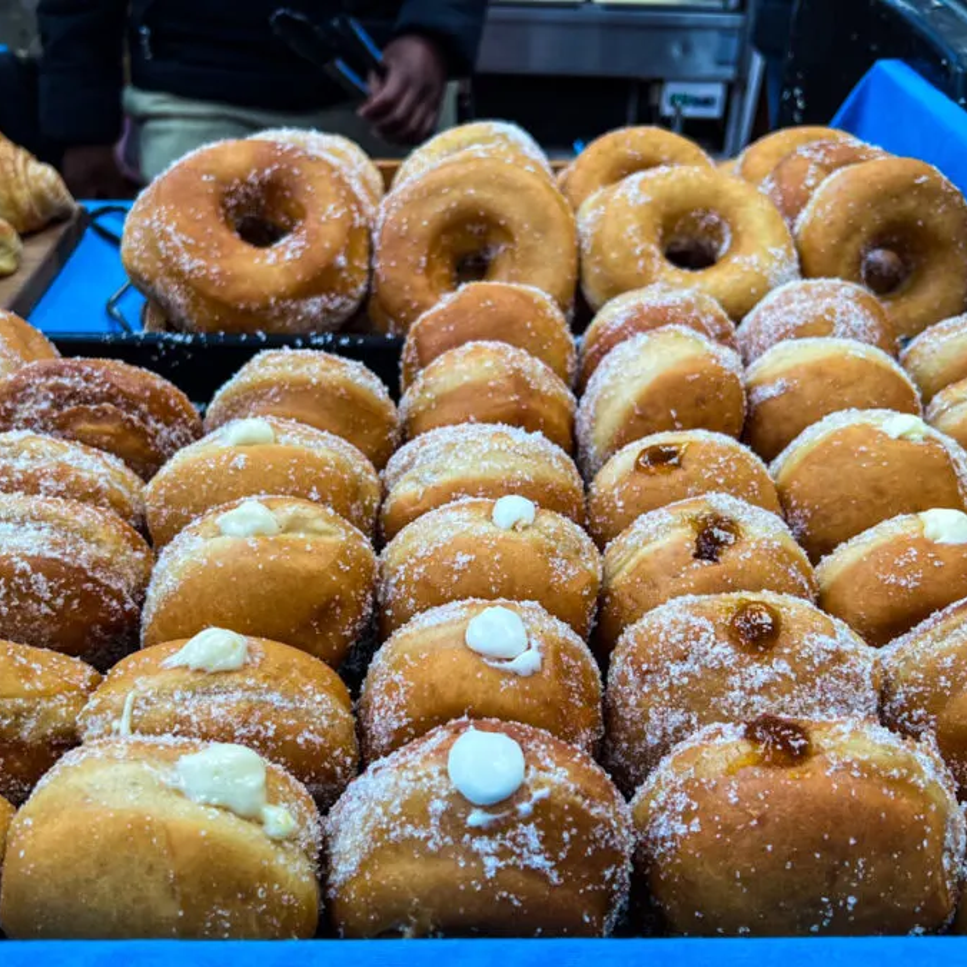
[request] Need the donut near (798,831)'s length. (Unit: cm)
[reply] Maybe 8.9 cm.
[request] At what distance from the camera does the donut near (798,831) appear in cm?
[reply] It's roughly 39.5 cm from the lens.
